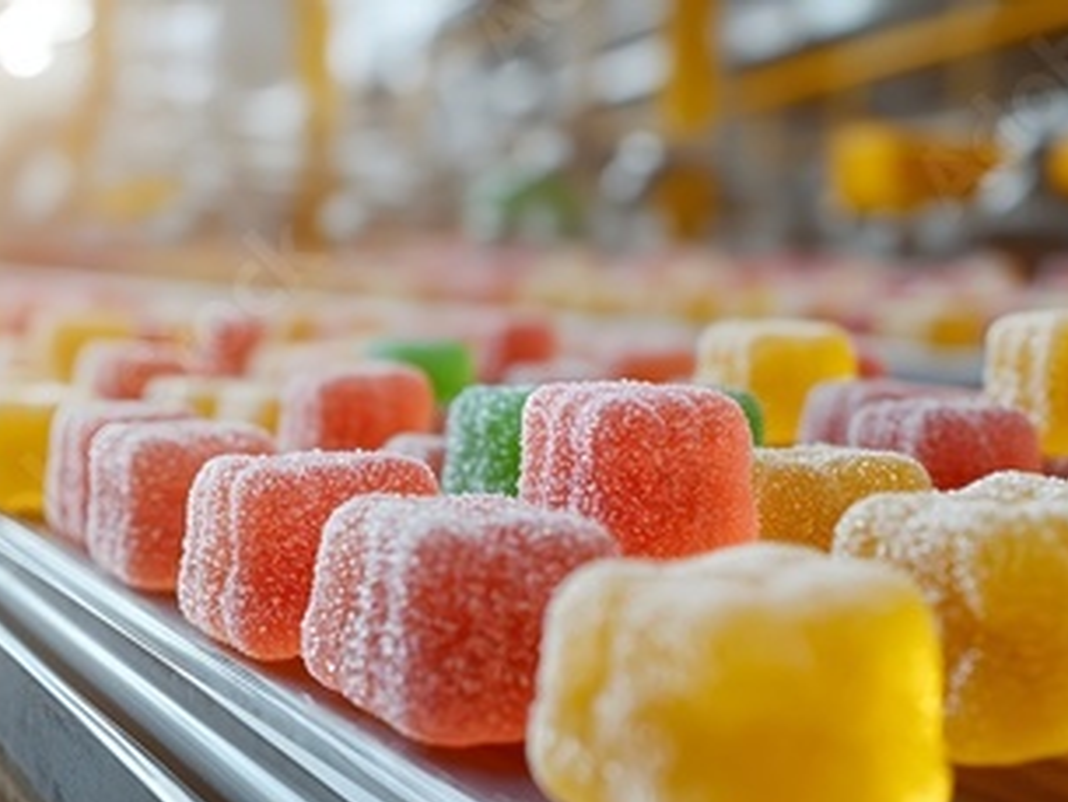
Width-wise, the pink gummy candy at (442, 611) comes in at 22 millimetres.
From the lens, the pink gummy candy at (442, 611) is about 191 millimetres away.
